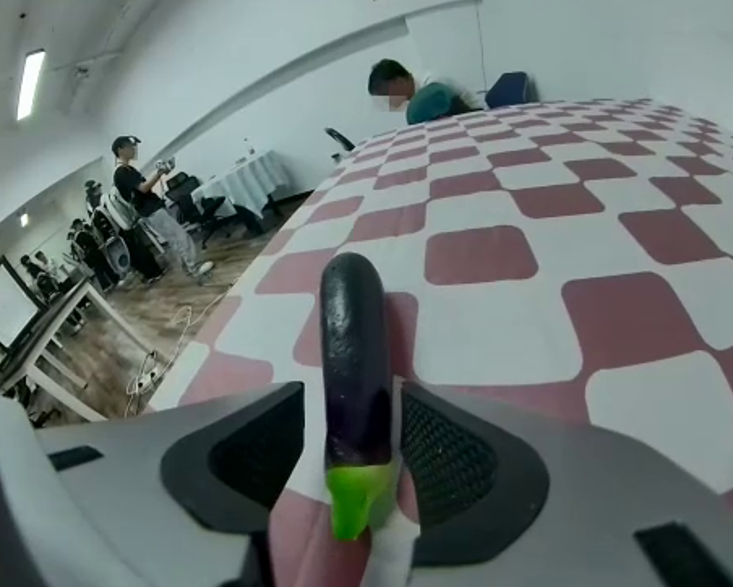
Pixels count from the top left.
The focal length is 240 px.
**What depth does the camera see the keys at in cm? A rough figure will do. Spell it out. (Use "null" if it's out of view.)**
null

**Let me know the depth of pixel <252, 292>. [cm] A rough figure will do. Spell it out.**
Twenty-five centimetres.

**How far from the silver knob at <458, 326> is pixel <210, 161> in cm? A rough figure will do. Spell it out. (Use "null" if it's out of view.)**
null

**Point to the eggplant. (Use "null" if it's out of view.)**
<355, 338>

